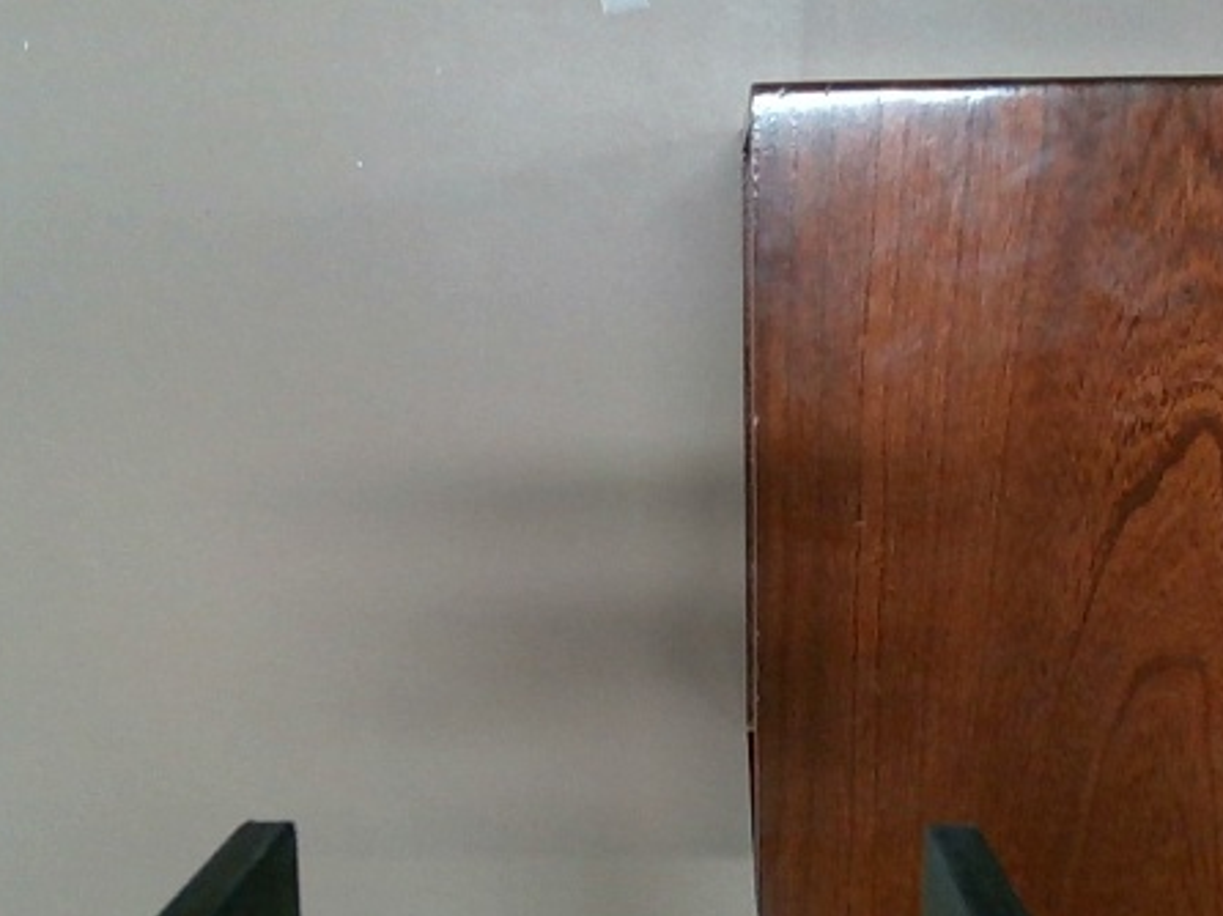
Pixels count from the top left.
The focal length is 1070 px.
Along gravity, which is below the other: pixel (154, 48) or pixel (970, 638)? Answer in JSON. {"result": "pixel (154, 48)"}
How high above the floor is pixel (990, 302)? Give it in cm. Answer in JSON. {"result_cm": 21.0}
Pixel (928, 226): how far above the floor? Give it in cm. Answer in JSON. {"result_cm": 21.0}
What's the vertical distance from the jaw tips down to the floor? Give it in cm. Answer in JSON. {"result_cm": 43.1}
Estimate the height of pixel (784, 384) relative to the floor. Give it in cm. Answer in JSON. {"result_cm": 21.0}
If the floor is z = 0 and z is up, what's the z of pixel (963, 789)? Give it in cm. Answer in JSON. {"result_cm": 20.9}
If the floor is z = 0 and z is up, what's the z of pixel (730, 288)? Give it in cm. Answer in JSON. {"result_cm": 0.0}
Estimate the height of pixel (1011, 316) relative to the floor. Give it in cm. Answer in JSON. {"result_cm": 21.0}
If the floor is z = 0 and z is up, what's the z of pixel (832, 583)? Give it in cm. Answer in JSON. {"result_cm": 21.0}
